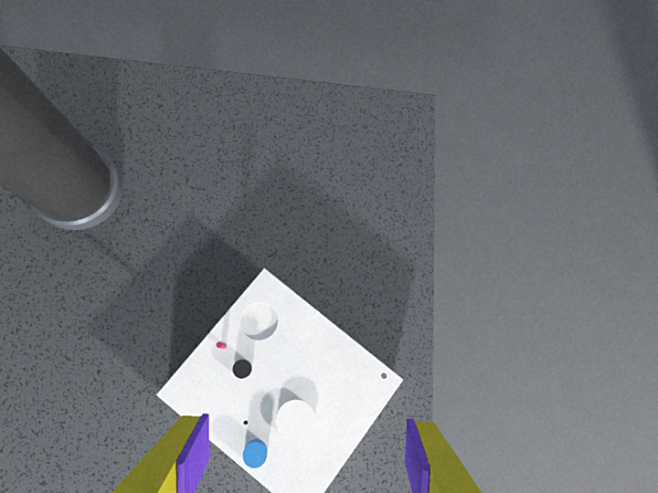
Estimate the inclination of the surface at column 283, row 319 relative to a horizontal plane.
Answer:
0°.
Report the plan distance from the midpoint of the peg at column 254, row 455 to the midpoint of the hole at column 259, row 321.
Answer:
0.113 metres.
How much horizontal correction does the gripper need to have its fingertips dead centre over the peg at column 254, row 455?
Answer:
0.063 metres.
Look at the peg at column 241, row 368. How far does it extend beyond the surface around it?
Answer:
0.011 metres.
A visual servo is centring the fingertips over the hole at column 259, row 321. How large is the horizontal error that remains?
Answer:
0.061 metres.
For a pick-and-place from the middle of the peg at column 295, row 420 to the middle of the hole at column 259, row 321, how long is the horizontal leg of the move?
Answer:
0.094 metres.
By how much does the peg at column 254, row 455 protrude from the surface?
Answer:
0.016 metres.
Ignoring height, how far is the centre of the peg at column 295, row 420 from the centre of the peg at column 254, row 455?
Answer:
0.043 metres.
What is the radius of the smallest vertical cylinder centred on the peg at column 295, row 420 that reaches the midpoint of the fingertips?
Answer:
0.033 metres.
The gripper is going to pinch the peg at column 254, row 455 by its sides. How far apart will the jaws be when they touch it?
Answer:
0.021 metres.
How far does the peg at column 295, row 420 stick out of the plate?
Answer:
0.008 metres.
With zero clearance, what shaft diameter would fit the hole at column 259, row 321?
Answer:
0.035 metres.
